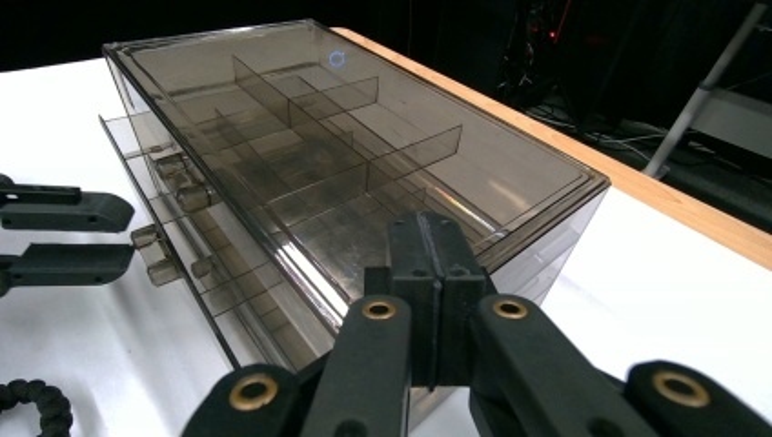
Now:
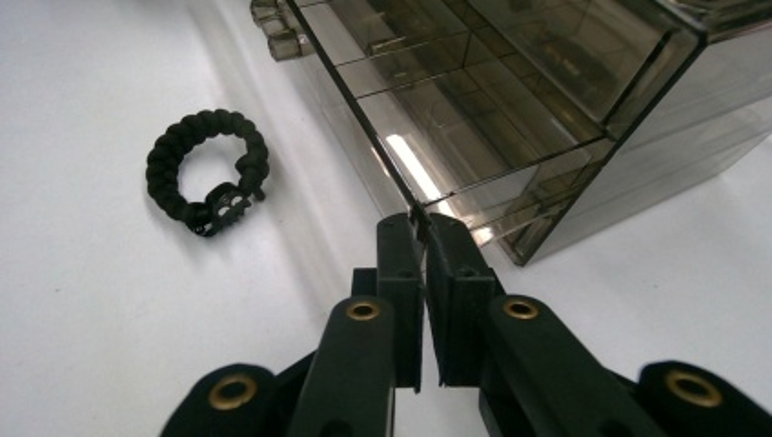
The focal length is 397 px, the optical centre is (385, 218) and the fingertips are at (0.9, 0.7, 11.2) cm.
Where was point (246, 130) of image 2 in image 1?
[44, 399]
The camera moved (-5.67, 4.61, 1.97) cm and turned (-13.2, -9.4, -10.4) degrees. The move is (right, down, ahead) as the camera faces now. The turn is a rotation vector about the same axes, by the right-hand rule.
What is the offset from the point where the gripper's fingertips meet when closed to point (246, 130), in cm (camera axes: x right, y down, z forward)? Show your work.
In image 1: (44, 399)
Lens distortion: small
With the camera's turn undone = (44, 399) rotated by (13.2, 9.4, 10.4) degrees = (143, 237)
Parallax in y = 237 - 130 = 107 px
Pixels from centre = 237 - 218 = 19 px
Depth = (focal length * move down - pixels from centre * move ahead) / parallax = (397 * 4.61 - 19 * 1.97) / 107 = (1830.17 - 37.43) / 107 = 1792.74 / 107 = 16.8 cm
Right of the camera = (x - centre x) * depth / focal length = (246 - 385) * 16.8 / 397 = -5.9 cm
Down from the camera = (y - centre y) * depth / focal length = (130 - 218) * 16.8 / 397 = -3.7 cm
From the fingertips = (right, down, depth) - fingertips = (-5.9, -3.7, 16.8) - (0.9, 0.7, 11.2) = (-6.8, -4.4, 5.6) cm
Between the fingers? no
